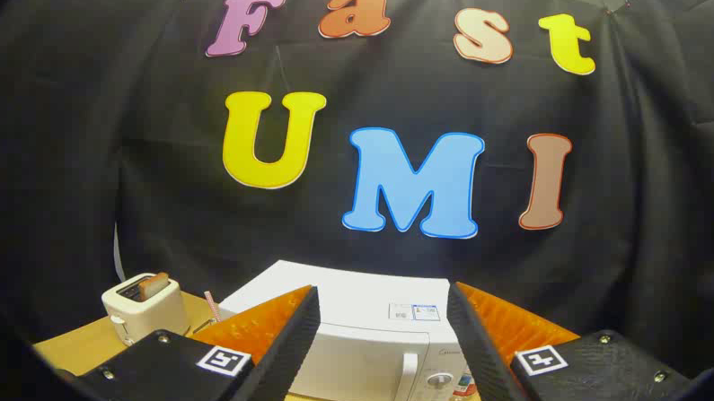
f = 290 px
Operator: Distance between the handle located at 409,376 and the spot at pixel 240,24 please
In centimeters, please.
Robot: 118.5cm
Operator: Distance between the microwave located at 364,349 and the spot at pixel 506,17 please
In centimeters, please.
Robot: 104.6cm
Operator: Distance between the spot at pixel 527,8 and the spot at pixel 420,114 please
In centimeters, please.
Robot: 61.1cm
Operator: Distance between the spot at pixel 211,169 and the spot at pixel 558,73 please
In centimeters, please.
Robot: 107.9cm
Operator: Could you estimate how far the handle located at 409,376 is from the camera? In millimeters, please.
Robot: 373mm
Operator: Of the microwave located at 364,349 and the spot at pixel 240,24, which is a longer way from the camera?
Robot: the spot at pixel 240,24
